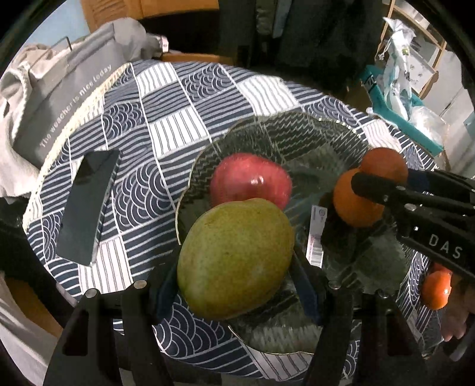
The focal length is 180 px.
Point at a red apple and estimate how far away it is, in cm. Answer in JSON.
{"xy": [243, 176], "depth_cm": 13.9}
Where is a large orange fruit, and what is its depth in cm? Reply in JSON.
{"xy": [356, 210], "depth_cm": 15.0}
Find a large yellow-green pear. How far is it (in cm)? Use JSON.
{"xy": [236, 251], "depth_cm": 7.8}
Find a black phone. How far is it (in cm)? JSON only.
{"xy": [85, 220], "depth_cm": 16.6}
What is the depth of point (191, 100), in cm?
24.1
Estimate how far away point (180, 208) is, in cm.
14.4
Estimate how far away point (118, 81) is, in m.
0.250
